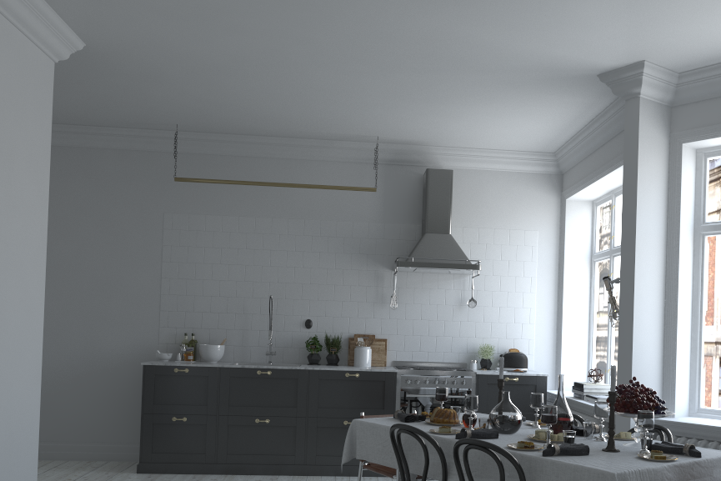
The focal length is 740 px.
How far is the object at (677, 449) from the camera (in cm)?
372.5
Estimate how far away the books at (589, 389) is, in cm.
691.8
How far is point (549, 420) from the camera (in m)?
3.726
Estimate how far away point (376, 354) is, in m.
7.636
